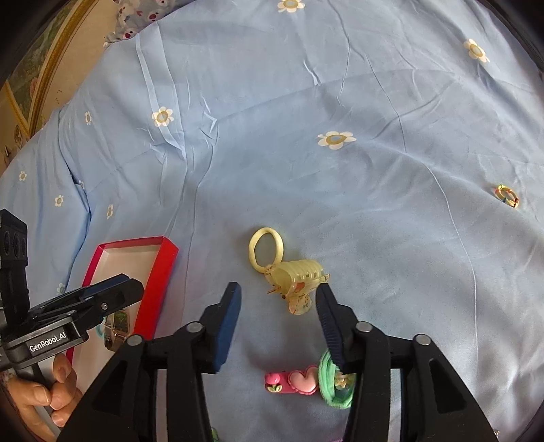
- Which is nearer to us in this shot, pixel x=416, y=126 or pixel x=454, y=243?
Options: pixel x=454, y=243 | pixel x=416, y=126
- pixel x=454, y=243
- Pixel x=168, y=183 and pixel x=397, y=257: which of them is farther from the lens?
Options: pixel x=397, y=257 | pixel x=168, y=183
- pixel x=168, y=183
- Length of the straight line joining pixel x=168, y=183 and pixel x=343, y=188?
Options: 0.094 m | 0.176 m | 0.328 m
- 0.328 m
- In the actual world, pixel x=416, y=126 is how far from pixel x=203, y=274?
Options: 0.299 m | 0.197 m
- 0.299 m
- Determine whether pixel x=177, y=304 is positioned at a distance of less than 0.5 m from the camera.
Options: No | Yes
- Yes
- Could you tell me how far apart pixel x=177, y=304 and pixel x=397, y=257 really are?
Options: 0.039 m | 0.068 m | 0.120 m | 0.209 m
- 0.209 m
